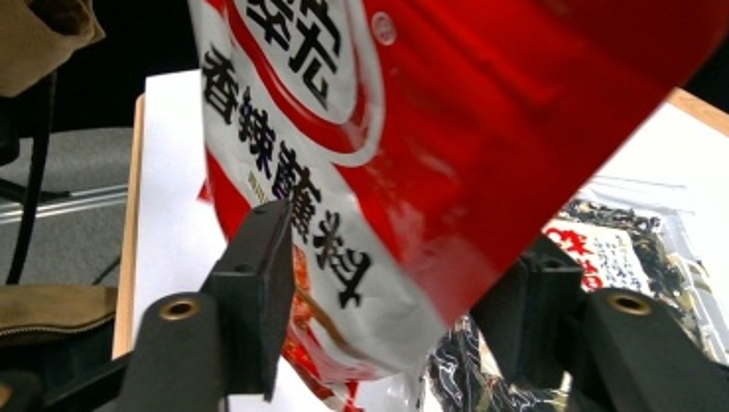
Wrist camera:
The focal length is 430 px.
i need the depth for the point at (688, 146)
0.388 metres.
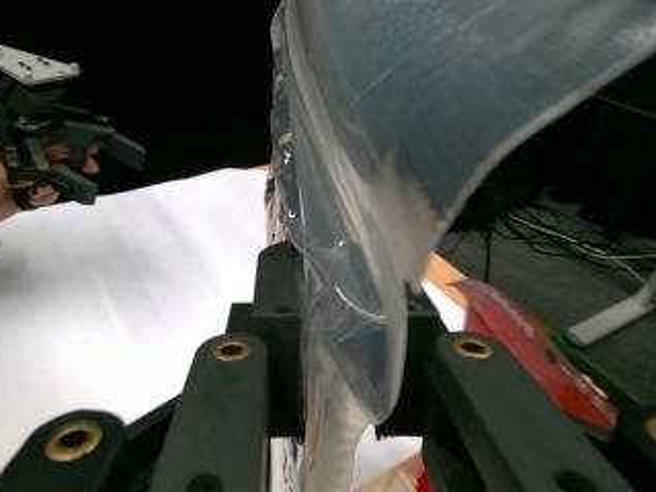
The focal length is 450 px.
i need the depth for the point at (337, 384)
0.083 metres.
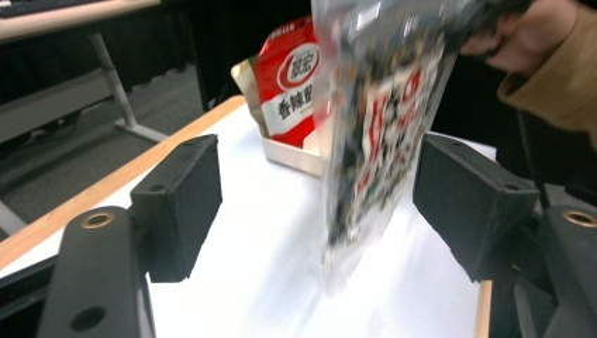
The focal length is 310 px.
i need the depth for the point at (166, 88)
2.384 metres.
